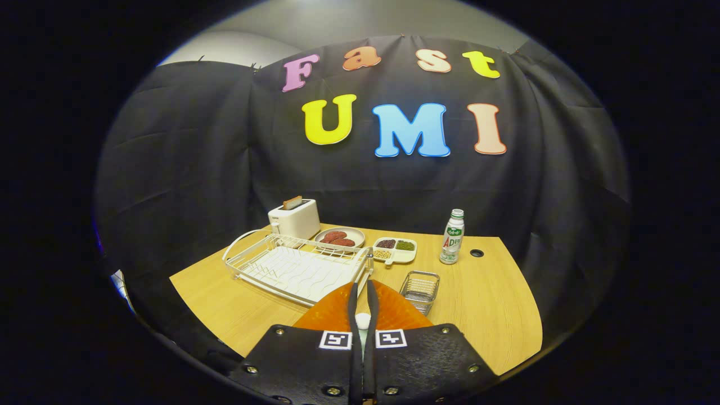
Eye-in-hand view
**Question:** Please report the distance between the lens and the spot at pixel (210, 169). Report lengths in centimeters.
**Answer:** 69.3 centimeters

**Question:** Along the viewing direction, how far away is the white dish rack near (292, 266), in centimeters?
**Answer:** 52.1 centimeters

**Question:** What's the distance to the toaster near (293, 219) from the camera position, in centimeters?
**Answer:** 63.1 centimeters

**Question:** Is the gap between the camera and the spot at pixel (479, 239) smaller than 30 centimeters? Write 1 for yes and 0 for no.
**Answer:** 0

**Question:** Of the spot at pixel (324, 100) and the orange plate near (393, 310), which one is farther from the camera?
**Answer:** the spot at pixel (324, 100)

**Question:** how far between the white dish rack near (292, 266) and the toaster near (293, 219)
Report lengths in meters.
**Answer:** 0.200 meters

